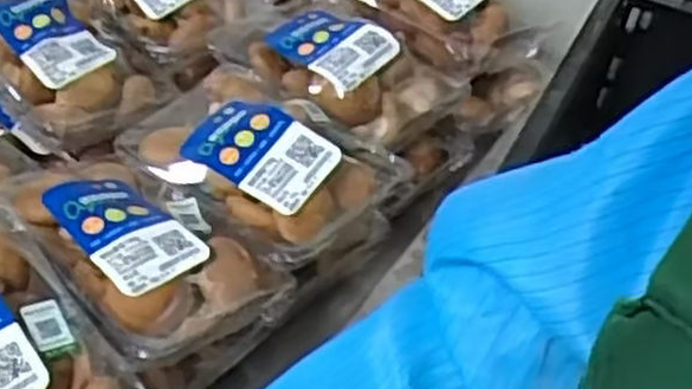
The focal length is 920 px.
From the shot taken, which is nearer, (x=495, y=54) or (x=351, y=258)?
(x=351, y=258)

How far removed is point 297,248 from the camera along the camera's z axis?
569 millimetres

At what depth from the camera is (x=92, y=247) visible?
0.540 metres

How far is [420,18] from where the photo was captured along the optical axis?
772 millimetres

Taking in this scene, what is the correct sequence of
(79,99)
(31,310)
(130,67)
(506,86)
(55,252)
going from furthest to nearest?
(506,86), (130,67), (79,99), (55,252), (31,310)

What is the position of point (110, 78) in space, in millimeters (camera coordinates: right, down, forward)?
(-177, -87, 681)

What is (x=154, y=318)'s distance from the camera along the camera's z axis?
20.45 inches

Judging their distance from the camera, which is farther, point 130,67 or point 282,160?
point 130,67

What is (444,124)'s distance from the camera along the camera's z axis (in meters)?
0.797

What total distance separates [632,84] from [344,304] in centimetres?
34.3

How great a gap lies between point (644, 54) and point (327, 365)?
586 millimetres

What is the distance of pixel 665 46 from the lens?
83.1cm

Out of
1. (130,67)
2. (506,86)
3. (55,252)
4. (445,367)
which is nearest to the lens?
(445,367)

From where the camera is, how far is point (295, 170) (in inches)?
23.37

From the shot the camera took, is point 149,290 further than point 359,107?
No

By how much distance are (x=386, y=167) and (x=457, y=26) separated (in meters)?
0.185

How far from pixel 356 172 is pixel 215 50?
0.187m

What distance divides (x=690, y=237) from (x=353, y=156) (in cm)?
41.4

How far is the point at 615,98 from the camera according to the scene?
0.858 meters

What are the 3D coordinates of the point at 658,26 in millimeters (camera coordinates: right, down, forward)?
(270, -146, 812)

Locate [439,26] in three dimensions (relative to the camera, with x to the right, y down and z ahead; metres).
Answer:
(0.078, -0.141, 0.776)

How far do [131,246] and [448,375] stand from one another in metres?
0.262

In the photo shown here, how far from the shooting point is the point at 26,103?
2.216ft
